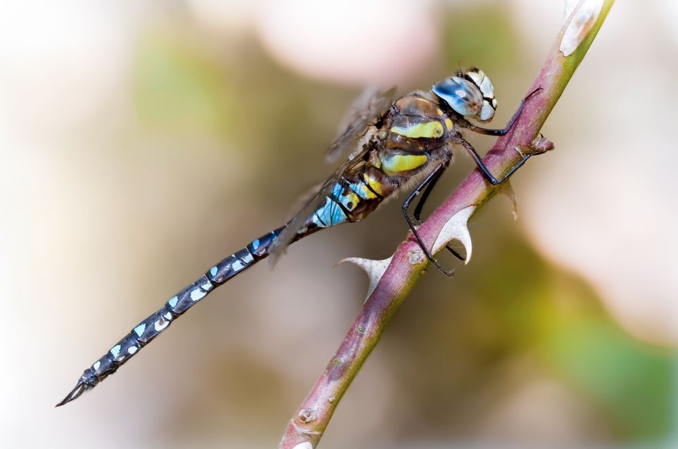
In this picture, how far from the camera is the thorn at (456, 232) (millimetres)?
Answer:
Roughly 71 millimetres.
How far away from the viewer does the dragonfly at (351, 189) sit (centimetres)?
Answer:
9.8 centimetres from the camera.
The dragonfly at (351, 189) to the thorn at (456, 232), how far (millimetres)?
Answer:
About 30 millimetres, straight-line.
